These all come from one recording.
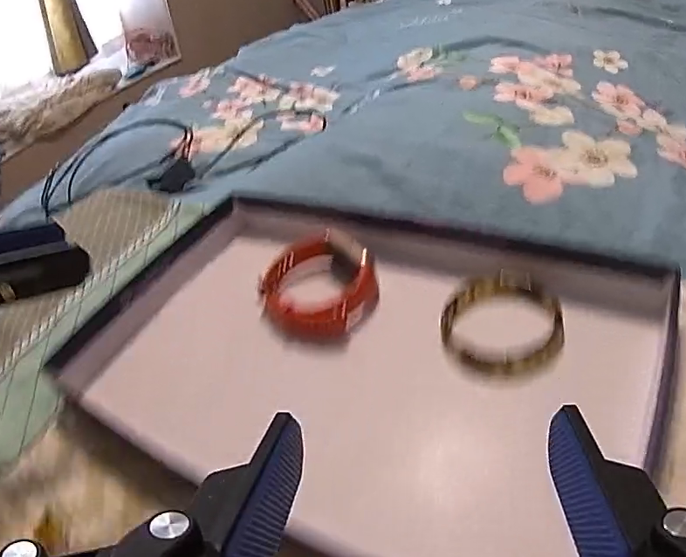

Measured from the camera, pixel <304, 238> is 0.359 metres away.
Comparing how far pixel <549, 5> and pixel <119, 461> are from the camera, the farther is pixel <549, 5>.
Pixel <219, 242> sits 0.379 metres from the camera.
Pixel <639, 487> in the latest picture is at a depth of 0.077 metres.
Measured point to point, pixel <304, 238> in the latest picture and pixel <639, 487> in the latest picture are 0.298 metres apart.
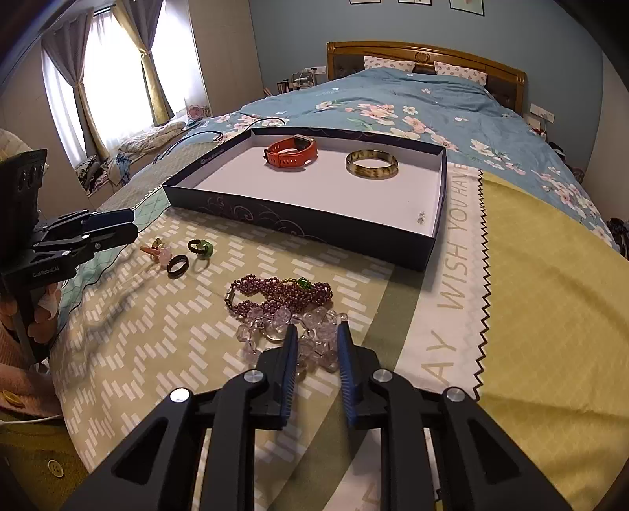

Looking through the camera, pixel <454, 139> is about 0.573 metres away.
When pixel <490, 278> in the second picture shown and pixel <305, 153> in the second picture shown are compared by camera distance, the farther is pixel <305, 153> in the second picture shown.
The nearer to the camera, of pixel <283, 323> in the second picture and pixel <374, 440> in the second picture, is pixel <374, 440> in the second picture.
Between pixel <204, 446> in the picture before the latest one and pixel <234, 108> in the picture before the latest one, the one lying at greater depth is pixel <234, 108> in the picture before the latest one.
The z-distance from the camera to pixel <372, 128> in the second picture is 0.500 metres.
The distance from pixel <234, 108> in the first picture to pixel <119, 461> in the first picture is 0.833 metres.
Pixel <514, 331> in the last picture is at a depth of 0.117 metres.
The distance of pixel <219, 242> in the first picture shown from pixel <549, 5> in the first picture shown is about 1.027 metres.
